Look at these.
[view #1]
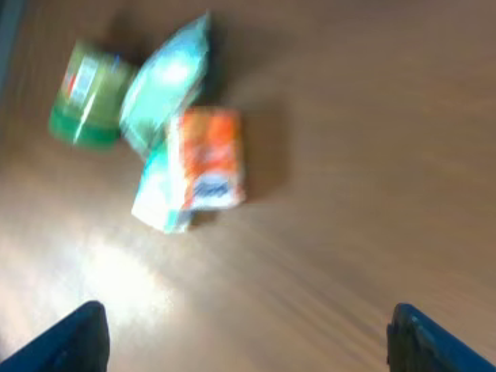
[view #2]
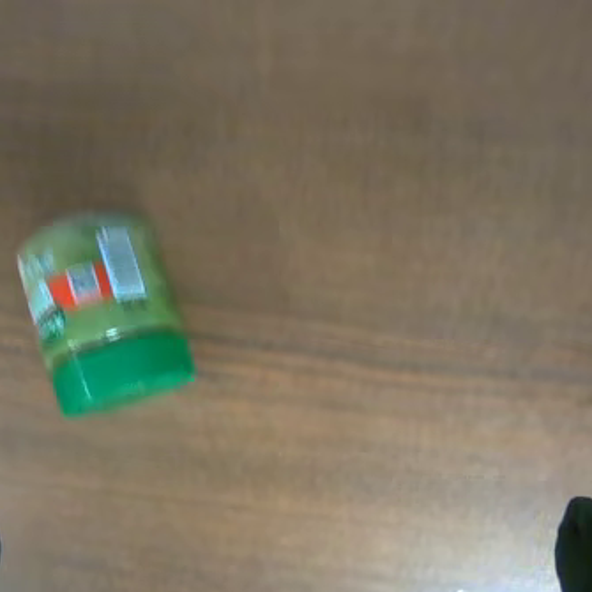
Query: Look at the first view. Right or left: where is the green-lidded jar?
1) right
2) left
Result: 2)
